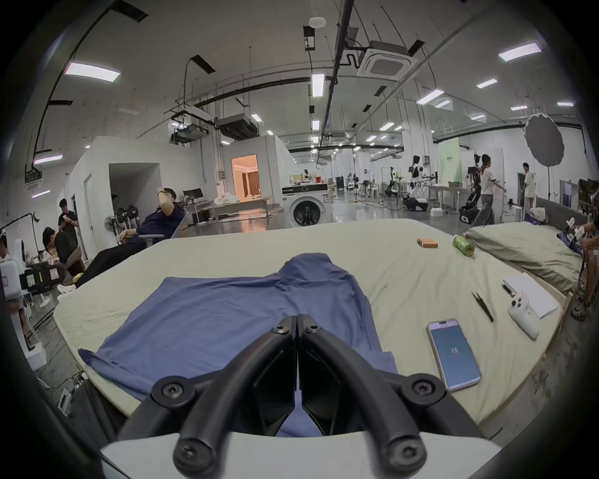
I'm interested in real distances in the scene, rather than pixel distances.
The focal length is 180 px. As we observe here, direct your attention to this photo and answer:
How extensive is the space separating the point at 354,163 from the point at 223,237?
8.080 m

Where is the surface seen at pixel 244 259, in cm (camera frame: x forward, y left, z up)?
(72.2, 23.2, -8.1)

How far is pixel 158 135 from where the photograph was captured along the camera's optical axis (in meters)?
4.312

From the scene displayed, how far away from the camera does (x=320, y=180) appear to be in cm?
224.0

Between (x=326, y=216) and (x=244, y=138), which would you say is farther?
(x=244, y=138)

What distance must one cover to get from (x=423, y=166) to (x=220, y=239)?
7.452m

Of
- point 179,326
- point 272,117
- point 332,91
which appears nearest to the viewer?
point 179,326

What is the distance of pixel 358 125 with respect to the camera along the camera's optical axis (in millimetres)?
7744

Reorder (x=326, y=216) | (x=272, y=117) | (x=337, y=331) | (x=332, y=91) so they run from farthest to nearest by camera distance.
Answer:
1. (x=272, y=117)
2. (x=332, y=91)
3. (x=326, y=216)
4. (x=337, y=331)

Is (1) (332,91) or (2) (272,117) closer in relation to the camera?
(1) (332,91)

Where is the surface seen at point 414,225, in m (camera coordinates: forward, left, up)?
(0.940, -0.705, 0.088)

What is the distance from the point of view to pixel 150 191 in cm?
438.8

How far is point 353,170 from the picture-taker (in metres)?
7.801

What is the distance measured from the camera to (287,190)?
217.9 cm

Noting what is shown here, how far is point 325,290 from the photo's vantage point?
0.442 metres

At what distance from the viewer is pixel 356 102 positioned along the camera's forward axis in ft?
23.009

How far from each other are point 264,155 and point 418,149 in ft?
20.155

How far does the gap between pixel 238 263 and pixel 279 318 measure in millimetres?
386

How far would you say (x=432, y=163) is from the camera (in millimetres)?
5307

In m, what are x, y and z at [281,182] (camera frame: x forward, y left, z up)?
(7.043, 0.747, 2.364)

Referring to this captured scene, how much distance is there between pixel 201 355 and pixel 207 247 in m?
0.783

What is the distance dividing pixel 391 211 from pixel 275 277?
4.824m

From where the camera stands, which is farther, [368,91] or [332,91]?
[368,91]
